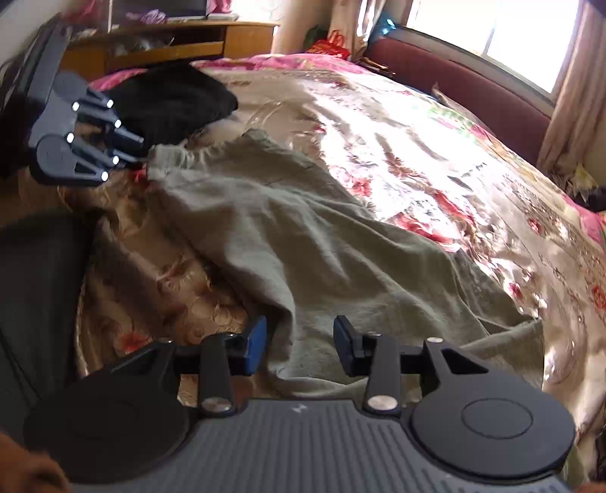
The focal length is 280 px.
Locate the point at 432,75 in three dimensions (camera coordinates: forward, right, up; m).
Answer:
(1.647, 1.012, 1.346)

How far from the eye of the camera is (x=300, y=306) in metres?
0.201

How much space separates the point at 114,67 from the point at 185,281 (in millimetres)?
1261

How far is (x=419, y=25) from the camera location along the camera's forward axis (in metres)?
1.634

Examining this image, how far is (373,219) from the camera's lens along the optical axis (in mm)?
261

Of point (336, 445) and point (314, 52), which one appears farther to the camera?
point (314, 52)

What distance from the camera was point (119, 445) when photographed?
3.7 centimetres

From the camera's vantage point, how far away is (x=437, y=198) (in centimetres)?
40.6

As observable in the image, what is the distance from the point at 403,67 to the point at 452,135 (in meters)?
1.556

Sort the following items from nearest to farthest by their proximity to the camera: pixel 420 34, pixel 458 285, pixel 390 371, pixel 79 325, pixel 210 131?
pixel 390 371 < pixel 79 325 < pixel 458 285 < pixel 210 131 < pixel 420 34

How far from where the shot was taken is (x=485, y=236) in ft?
1.211

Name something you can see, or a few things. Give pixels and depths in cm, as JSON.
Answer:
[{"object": "pants", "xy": [303, 235], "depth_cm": 22.2}, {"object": "maroon padded headboard", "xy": [455, 72], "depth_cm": 154.3}, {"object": "black garment", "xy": [174, 102], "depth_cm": 36.2}, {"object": "wooden desk", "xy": [152, 42], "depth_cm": 91.3}, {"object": "waistband", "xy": [178, 156], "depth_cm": 28.6}]

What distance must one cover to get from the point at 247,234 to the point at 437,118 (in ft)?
3.070

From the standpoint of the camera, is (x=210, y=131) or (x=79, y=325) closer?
(x=79, y=325)

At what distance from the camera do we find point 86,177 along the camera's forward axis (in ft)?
0.629

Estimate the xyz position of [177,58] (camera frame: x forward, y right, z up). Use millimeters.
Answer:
(1003, -570, 918)

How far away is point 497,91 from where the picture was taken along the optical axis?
141.0 cm

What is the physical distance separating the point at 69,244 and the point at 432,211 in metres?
0.451
